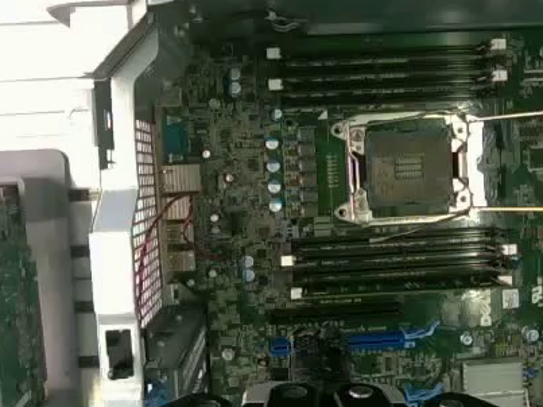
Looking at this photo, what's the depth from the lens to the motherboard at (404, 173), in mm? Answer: 354 mm.
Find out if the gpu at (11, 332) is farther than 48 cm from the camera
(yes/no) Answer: No.
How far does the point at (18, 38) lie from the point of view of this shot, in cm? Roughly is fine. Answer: 37 cm.
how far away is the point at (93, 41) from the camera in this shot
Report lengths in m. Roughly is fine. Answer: 0.21 m.
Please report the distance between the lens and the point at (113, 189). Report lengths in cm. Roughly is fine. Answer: 22 cm.
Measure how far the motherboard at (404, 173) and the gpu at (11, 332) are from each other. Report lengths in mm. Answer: 264 mm.
